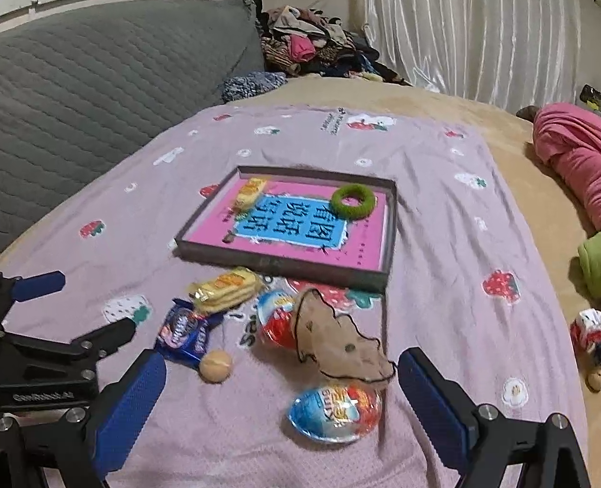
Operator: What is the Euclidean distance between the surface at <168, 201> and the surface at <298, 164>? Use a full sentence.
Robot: The distance separating the surface at <168, 201> and the surface at <298, 164> is roughly 10.5 in.
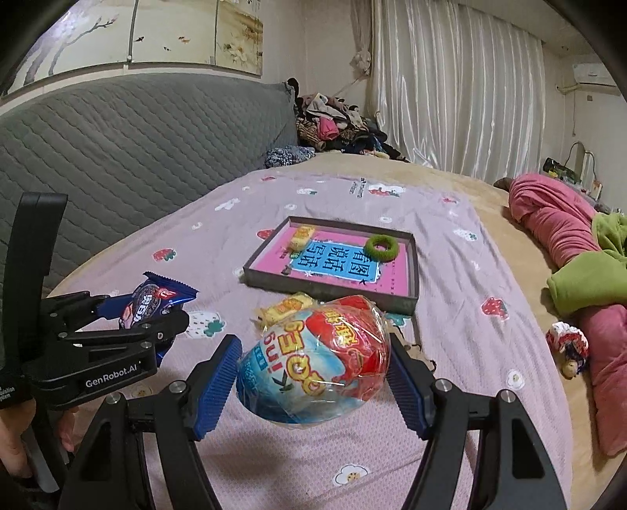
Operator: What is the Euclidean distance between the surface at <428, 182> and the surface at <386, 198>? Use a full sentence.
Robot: The distance separating the surface at <428, 182> and the surface at <386, 198> is roughly 19.2 in.
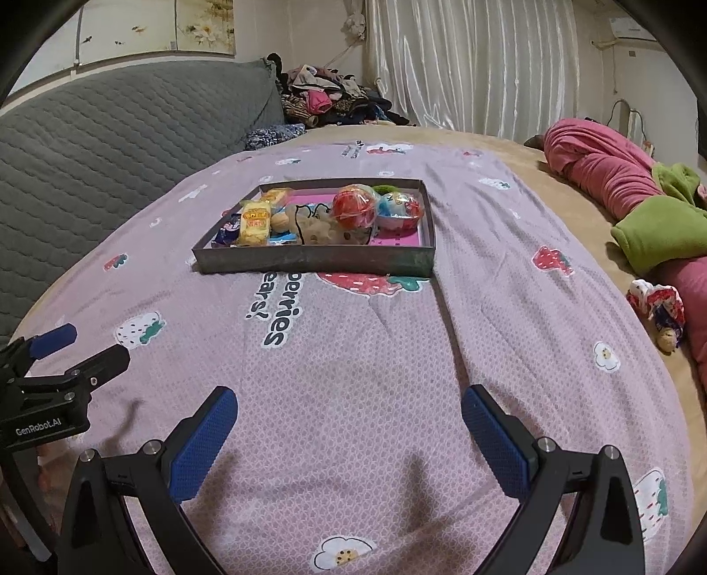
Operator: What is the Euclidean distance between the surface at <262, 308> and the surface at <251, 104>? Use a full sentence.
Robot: The distance separating the surface at <262, 308> and the surface at <251, 104> is roughly 56.4 in.
